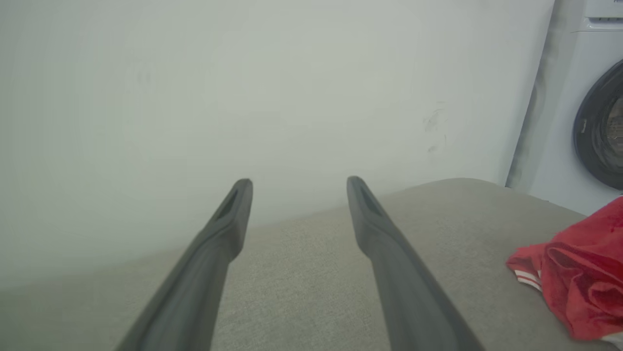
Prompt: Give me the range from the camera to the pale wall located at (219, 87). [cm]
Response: 47.0 cm

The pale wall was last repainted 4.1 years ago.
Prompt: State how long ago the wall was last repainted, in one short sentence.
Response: The wall was last repainted 4.1 years ago.

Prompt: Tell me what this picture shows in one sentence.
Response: Two grey gripper fingers extend over a grey surface in front of a pale wall, with a red garment with white-striped trim and part of a front-loading washing machine at the right.

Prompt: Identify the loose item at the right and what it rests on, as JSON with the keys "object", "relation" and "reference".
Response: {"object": "red garment", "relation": "on", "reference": "grey surface"}

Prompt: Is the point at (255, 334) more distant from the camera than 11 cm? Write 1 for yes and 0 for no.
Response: 1

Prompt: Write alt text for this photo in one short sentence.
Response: A red garment lies near a white washing machine, seen past two gripper fingers.

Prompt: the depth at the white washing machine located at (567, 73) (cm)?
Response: 76.2 cm

